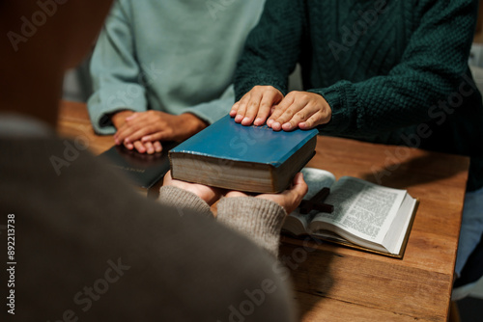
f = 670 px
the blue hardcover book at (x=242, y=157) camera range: 0.991 m
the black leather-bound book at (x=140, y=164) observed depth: 1.326 m
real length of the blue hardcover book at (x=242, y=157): 0.218 m
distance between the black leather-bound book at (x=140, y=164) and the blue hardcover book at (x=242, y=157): 0.391 m
